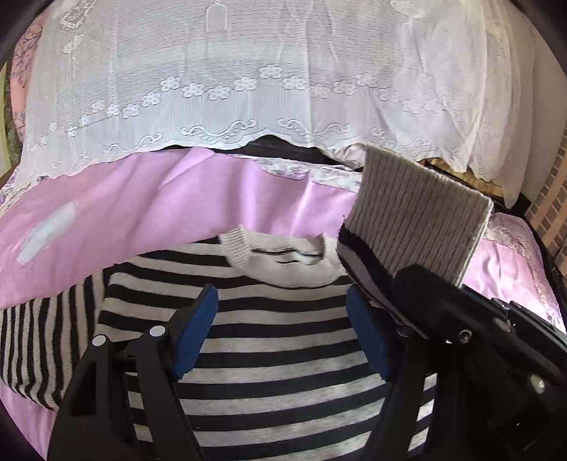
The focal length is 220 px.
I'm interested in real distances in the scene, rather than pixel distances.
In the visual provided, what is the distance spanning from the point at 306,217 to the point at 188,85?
15.83 inches

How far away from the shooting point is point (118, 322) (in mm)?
140

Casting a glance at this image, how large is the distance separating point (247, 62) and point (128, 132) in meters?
0.330

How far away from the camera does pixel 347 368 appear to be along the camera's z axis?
0.168 m

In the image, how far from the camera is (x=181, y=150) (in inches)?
16.86

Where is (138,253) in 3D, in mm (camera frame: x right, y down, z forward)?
(-168, 25, 216)

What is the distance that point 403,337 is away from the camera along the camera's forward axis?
69mm

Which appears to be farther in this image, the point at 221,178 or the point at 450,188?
the point at 221,178

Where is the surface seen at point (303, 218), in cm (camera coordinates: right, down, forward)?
(3.2, -2.0, 32.5)

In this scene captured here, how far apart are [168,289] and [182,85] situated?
0.448 m

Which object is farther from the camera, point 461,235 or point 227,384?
point 227,384

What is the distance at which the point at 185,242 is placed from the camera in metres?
0.245

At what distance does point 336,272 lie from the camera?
0.857ft

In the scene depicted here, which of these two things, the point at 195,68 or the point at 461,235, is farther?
the point at 195,68

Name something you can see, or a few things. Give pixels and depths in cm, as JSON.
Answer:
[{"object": "striped sweater", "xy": [284, 397], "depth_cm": 14.1}]

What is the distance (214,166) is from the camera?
0.388 meters

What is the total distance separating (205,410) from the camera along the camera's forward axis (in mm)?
117

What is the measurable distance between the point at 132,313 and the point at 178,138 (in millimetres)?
428
